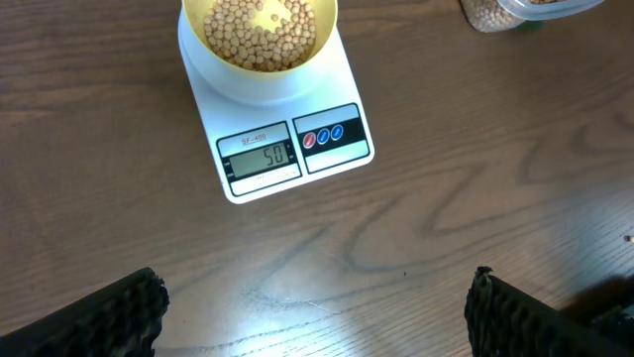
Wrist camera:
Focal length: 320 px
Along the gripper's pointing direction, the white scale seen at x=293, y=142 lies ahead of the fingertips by 0.22 m.
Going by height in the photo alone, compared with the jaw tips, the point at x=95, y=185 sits higher.
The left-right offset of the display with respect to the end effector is 0.06 m left.
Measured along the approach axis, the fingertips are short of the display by 0.20 m.
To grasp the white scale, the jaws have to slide left.
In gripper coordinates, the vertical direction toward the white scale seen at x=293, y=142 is down.
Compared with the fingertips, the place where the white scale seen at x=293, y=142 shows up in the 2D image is higher.
